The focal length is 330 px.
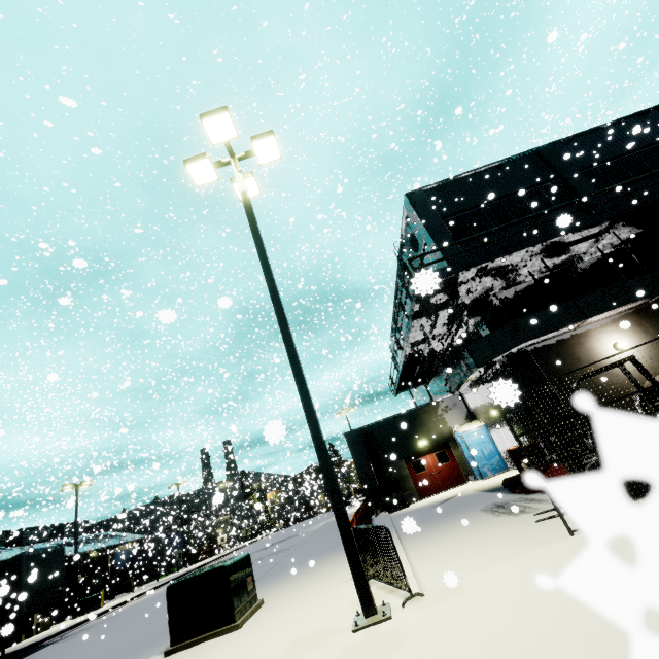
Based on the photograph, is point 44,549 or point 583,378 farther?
point 44,549

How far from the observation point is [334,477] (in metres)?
5.07

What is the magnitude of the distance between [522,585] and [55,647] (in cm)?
2290

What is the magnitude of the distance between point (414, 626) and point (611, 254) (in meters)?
18.7

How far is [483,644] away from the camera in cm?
291

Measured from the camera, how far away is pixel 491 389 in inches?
62.7

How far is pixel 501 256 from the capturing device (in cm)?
1279

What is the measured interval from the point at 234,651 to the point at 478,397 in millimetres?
17552

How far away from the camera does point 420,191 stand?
18.7 meters

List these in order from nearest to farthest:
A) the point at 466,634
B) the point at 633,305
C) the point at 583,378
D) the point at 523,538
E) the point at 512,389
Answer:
the point at 512,389, the point at 466,634, the point at 523,538, the point at 583,378, the point at 633,305

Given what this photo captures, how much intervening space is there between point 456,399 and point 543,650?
20.3m

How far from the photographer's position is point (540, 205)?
1767 cm

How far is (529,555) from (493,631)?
6.52 feet

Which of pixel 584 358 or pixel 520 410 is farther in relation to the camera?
pixel 520 410

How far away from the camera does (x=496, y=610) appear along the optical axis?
3.43m

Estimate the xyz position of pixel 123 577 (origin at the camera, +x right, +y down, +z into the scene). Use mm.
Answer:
(-29977, 35958, 47844)

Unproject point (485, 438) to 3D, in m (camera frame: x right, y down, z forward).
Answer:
(8.83, 6.15, 18.66)

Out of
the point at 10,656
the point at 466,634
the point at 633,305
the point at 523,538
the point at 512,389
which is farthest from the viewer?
the point at 10,656

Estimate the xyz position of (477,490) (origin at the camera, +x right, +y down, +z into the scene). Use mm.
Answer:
(6558, 7153, 14625)

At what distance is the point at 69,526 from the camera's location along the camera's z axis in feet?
156

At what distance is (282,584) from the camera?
8930 mm

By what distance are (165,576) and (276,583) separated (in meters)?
46.8
